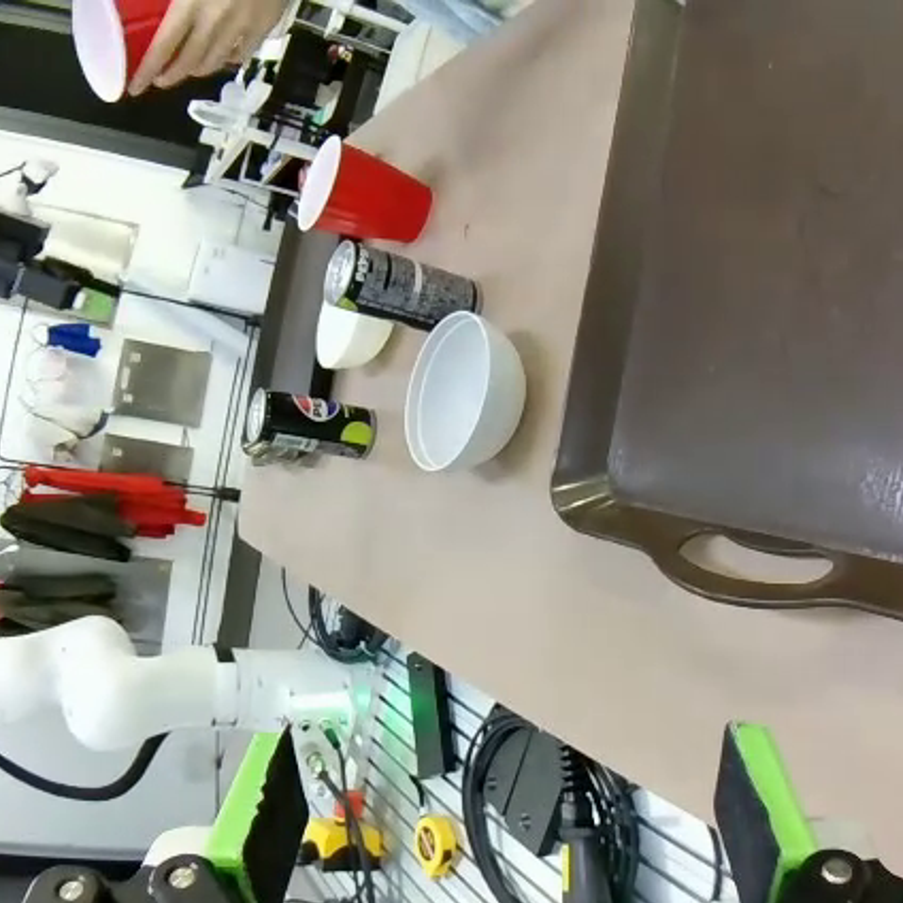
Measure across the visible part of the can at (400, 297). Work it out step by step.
Real size ≈ 4.8 cm
Endpoints: (393, 319), (412, 260)
Apparent size = √((412 − 393)² + (319 − 260)²) = 62 px
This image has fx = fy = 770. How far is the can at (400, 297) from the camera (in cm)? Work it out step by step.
Distance = focal length × real size / apparent size = 770 × 4.8 / 62 = 59.6 cm
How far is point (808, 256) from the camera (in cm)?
33.4
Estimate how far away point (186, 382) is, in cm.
386.3
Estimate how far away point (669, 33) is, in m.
0.425
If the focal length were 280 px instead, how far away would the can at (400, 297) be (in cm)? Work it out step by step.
Distance = focal length × real size / apparent size = 280 × 4.8 / 62 = 21.7 cm
